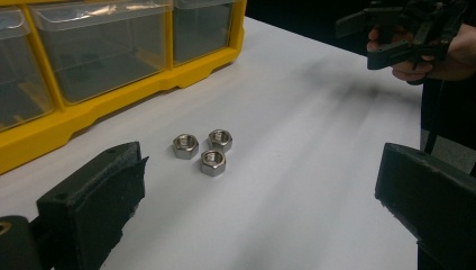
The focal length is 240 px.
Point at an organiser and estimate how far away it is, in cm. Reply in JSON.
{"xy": [25, 102], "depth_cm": 18.2}
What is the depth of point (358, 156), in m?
0.26
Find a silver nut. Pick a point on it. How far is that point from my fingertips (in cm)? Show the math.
Where the fingertips would meet: pixel (258, 151), depth: about 11.4 cm
Silver nut: pixel (220, 140), depth: about 23.9 cm
Ahead = object depth - fingertip depth = 23.9 - 11.4 = 12.5 cm
Right of the fingertips: about -2.7 cm
Down from the fingertips: about -0.3 cm
Total distance = sqrt(ahead^2 + right^2 + down^2) = sqrt(12.5^2 + (-2.7)^2 + (-0.3)^2) = 12.8 cm
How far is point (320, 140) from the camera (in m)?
0.27
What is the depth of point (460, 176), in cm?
6.6
